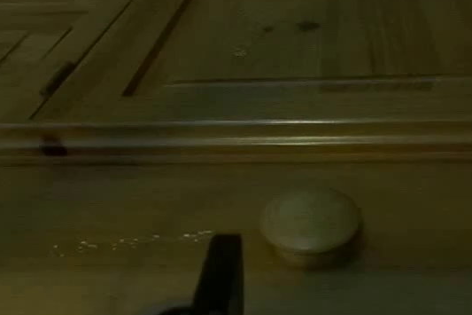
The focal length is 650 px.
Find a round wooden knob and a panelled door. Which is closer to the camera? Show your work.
Round wooden knob: at (311, 222), depth ~ 28.8 cm
Panelled door: at (338, 32), depth ~ 53.0 cm
Depths: 28.8 < 53.0
Answer: round wooden knob
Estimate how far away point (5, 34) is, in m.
0.562
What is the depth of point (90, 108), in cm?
43.2
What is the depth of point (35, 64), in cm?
50.3
